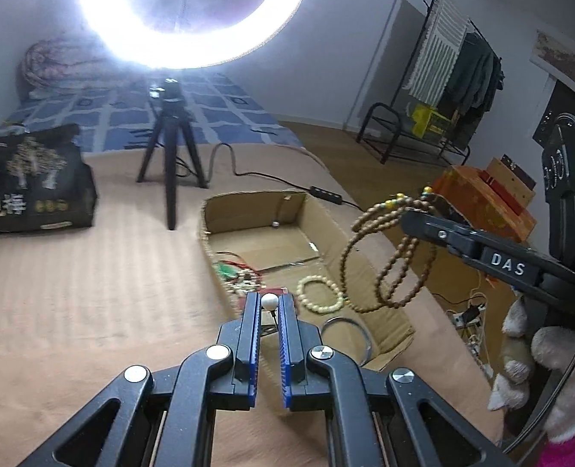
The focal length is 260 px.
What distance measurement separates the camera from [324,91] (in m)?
1.77

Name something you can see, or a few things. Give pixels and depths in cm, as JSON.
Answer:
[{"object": "small white pearl bead", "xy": [269, 301], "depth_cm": 12.2}]

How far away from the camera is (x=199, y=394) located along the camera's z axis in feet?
0.19

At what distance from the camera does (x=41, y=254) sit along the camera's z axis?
23.5 cm

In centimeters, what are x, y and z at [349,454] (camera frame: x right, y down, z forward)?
(1.5, 4.7, 4.1)

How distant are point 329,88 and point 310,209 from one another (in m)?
1.75

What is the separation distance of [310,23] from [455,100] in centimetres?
130.9

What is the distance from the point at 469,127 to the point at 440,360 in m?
2.44

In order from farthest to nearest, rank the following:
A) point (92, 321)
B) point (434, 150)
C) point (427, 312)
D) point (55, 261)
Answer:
point (434, 150)
point (427, 312)
point (55, 261)
point (92, 321)

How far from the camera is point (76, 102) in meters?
0.60

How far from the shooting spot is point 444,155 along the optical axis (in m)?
2.79

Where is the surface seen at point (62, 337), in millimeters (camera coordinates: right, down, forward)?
(-232, 110, 183)

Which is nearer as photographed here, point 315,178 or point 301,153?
point 315,178

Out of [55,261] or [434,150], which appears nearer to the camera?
[55,261]

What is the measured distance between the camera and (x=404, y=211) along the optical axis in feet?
0.63

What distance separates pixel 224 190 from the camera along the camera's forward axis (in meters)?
0.45

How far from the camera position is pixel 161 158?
0.46 metres

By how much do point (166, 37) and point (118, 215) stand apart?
258 millimetres
